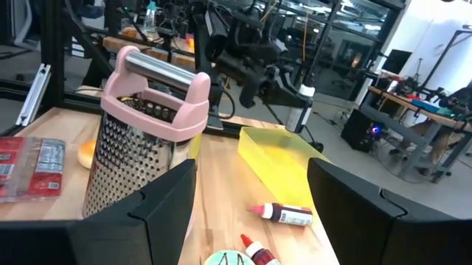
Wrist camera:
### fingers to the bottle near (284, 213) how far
37.4 centimeters

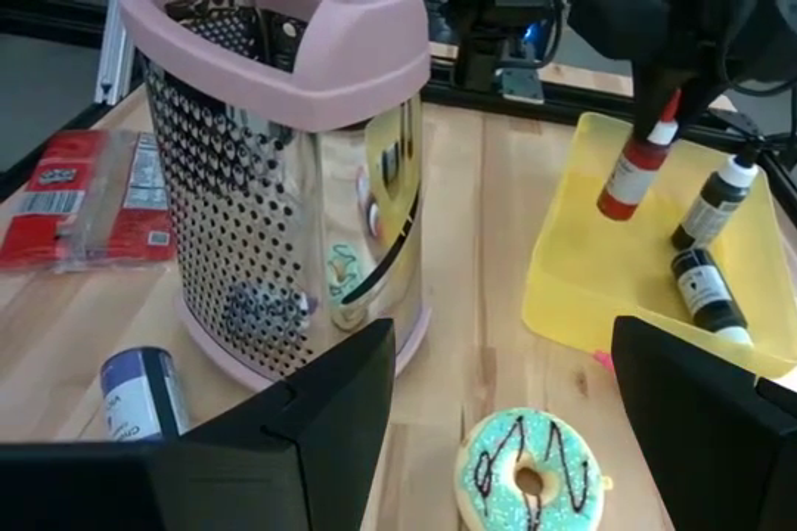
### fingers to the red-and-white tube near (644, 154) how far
31.6 centimeters

